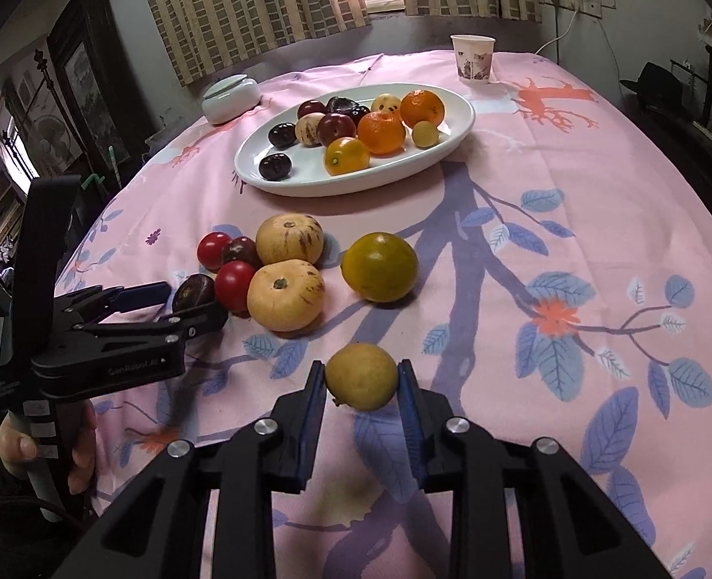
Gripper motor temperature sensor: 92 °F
Operator: please estimate depth for the small yellow fruit at (361, 375)
Robot: 0.106 meters.
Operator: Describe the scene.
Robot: A black gripper holds a small round yellowish-brown fruit above a table with a pink cloth printed with branches and leaves. More fruit lies on the cloth and on a white oval plate, with a lidded jar and a cup farther back. A second black gripper held by a hand is at the left.
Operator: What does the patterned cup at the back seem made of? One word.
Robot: Paper
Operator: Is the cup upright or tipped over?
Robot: Upright
Operator: Straight-line distance, the pink tablecloth at (562, 218) to the small yellow fruit at (361, 375)?
Robot: 0.183 meters.
Operator: Depth estimate for the pink tablecloth at (562, 218), please.
Robot: 0.176 meters.
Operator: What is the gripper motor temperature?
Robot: 92 °F
